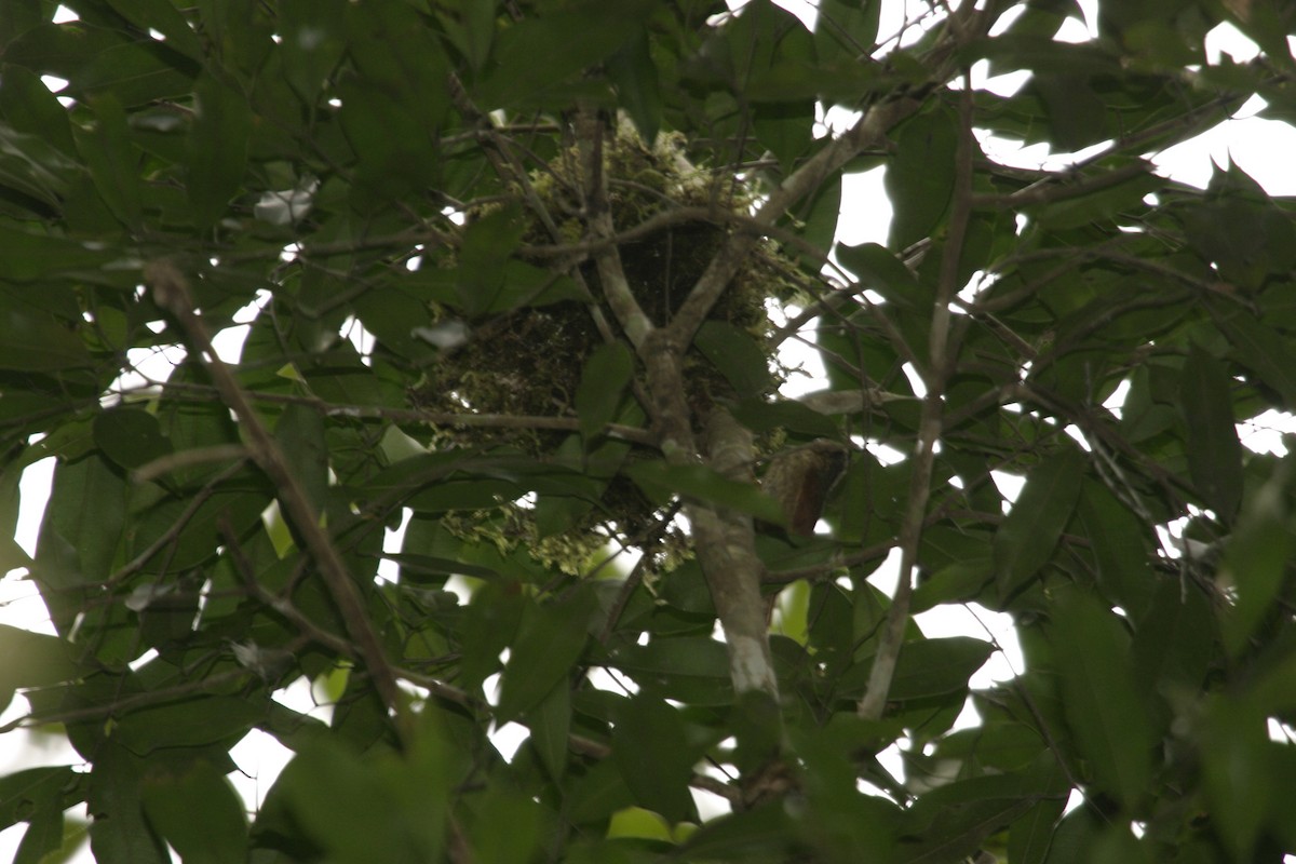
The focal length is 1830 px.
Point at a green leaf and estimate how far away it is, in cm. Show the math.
Pixel: (1103, 697)
Opposite edges: (1071, 593), (1134, 809)
Apparent size = sqrt((1134 - 1071)^2 + (809 - 593)^2) = 225 px
Physical size: about 11.0 cm
Depth = focal length * physical size / apparent size = 1830 * 11.0 / 225 = 89.5 cm
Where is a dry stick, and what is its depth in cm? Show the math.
Pixel: (929, 415)
Opposite edges: (877, 715), (966, 72)
Apparent size = sqrt((966 - 877)^2 + (715 - 72)^2) = 649 px
Physical size: about 41.3 cm
Depth = focal length * physical size / apparent size = 1830 * 41.3 / 649 = 116.5 cm
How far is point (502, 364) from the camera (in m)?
1.44
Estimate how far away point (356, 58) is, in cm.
116.8
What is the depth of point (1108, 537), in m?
1.31
